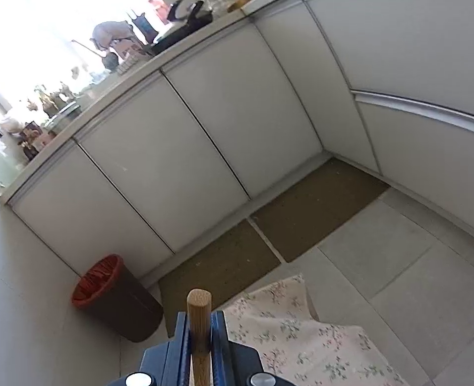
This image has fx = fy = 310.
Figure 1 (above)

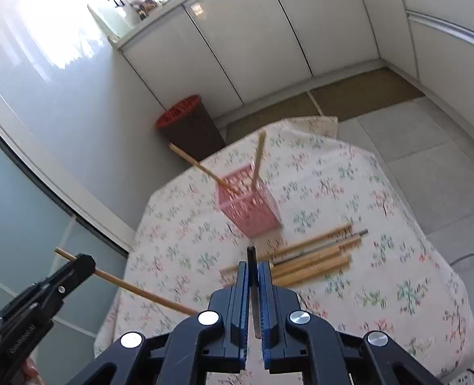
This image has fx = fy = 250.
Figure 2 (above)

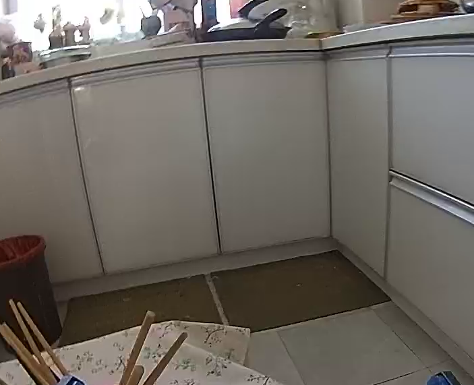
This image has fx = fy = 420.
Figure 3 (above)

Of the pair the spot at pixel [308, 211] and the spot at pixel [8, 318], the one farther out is the spot at pixel [308, 211].
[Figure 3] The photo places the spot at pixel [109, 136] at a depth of 1.237 m.
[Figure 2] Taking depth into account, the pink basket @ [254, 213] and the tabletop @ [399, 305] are 0.266 m apart.
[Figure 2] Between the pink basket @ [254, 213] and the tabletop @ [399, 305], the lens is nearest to the tabletop.
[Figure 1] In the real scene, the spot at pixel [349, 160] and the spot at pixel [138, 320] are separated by 1.075 m, point to point.
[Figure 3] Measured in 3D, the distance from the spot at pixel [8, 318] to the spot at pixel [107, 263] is 0.406 m.
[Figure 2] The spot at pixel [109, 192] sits 0.790 m from the camera.
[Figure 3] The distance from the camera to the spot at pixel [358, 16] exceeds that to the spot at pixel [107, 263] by 0.210 m.
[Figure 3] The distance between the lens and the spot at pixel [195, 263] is 1.426 m.
